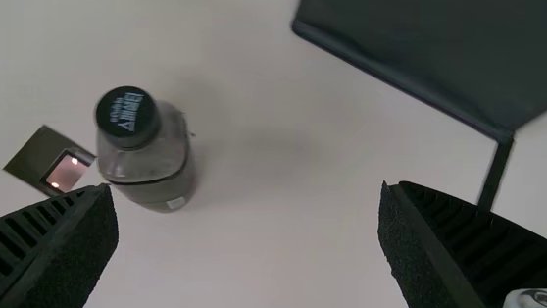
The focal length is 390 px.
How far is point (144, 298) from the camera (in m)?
0.36
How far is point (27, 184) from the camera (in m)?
0.38
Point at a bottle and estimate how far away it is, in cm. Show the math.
Pixel: (144, 149)
Endpoints: (98, 151), (191, 146)
Size in the image = sqrt((191 - 98)^2 + (151 - 146)^2) = 93 px
Real size: about 6.6 cm
Distance from the camera = focal length * real size / size in the image = 390 * 6.6 / 93 = 27.7 cm
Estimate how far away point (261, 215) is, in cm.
39.8
